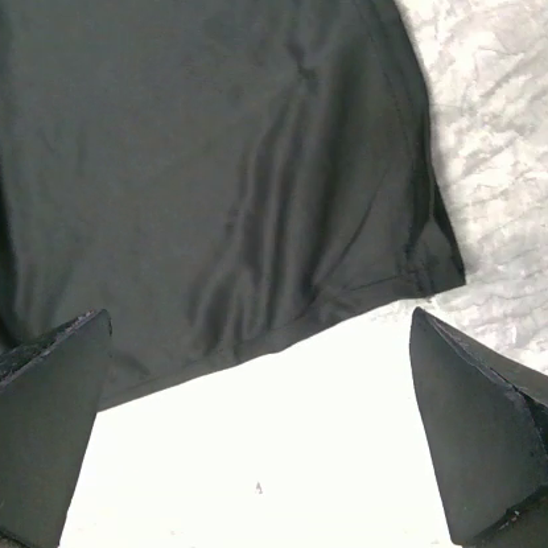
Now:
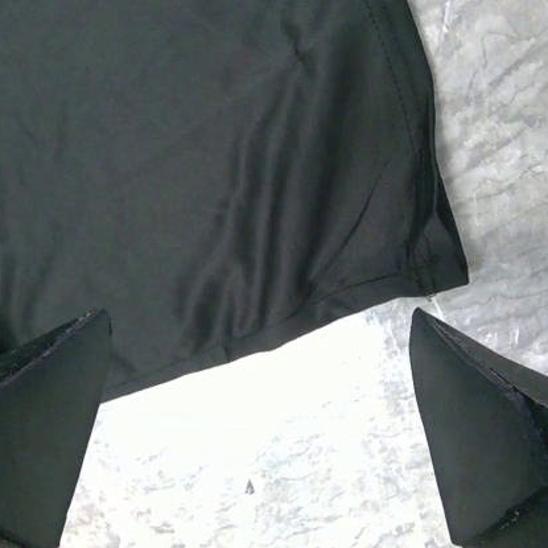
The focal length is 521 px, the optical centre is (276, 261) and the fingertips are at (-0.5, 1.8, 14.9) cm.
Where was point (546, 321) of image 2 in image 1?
[541, 321]
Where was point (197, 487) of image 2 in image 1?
[208, 488]
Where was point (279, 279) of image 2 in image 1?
[285, 283]
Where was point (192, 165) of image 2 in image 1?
[203, 176]
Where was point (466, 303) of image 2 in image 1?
[465, 304]
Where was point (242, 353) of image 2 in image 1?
[251, 355]
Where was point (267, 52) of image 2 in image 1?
[273, 70]
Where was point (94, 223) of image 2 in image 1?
[111, 233]
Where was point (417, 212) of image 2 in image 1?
[416, 217]
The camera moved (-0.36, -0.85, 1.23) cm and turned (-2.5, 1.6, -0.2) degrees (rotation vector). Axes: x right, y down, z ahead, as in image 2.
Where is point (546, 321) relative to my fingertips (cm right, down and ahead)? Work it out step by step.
Same point in image 1: (541, 321)
Lens distortion: small
Corrected for the turn = (541, 321) rotated by (2.5, -1.6, 0.2) degrees = (522, 298)
Disparity in x = 522 - 546 = -24 px
Pixels from centre = 522 - 276 = 246 px
Depth = (focal length · move right - pixels from centre · move ahead) / disparity = (521 · (-0.36) - 246 · 1.23) / (-24) = (-187.56 - 302.58) / (-24) = -490.14 / (-24) = 20.4 cm
Right of the camera = (x - centre x) · depth / focal length = (546 - 276) · 20.4 / 521 = 10.6 cm
Down from the camera = (y - centre y) · depth / focal length = (321 - 261) · 20.4 / 521 = 2.3 cm
Offset = (right, down, depth) - fingertips = (10.6, 2.3, 20.4) - (-0.5, 1.8, 14.9) = (11.1, 0.5, 5.5) cm
Between the fingers? no
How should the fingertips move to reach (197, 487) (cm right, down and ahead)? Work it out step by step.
Same point in image 1: (208, 488)
Lens distortion: small
Corrected for the turn = (208, 488) rotated by (2.5, -1.6, 0.2) degrees = (194, 462)
Disparity in y = 462 - 487 = -25 px
Pixels from centre = 462 - 261 = 201 px
Depth = (focal length · move down - pixels from centre · move ahead) / disparity = (521 · (-0.85) - 201 · 1.23) / (-25) = (-442.85 - 247.23) / (-25) = -690.08 / (-25) = 27.6 cm
Right of the camera = (x - centre x) · depth / focal length = (197 - 276) · 27.6 / 521 = -4.2 cm
Down from the camera = (y - centre y) · depth / focal length = (487 - 261) · 27.6 / 521 = 12.0 cm
Offset = (right, down, depth) - fingertips = (-4.2, 12.0, 27.6) - (-0.5, 1.8, 14.9) = (-3.7, 10.2, 12.7) cm
Between the fingers? no
